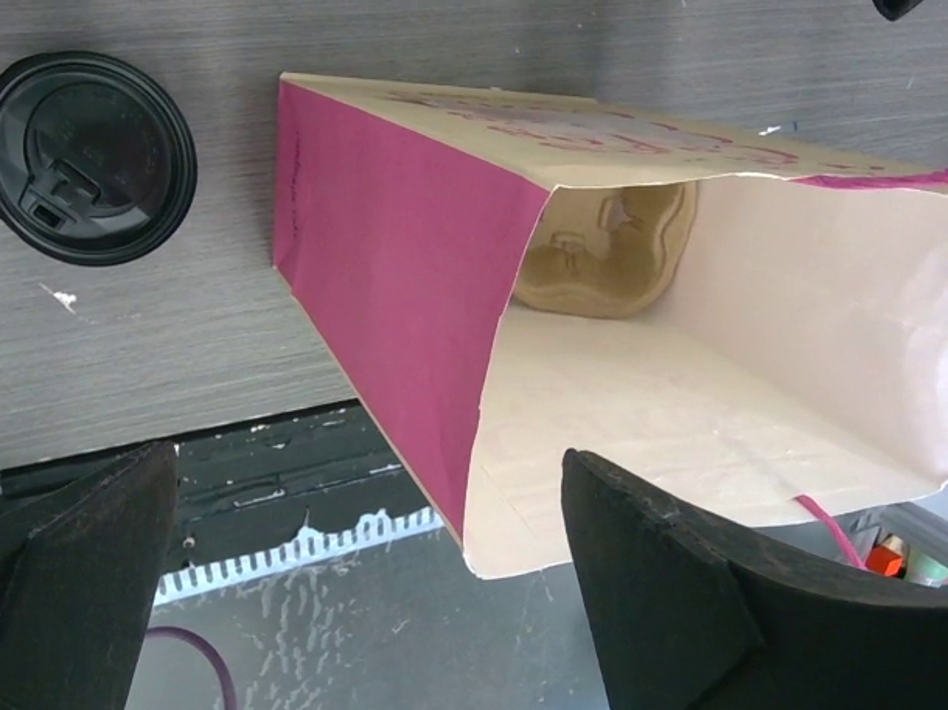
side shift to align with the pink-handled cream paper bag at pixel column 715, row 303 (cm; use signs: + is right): 18
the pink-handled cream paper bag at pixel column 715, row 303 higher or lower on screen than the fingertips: higher
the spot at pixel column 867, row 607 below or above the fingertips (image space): below
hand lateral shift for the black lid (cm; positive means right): -13
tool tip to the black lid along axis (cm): 19
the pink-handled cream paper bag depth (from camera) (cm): 36
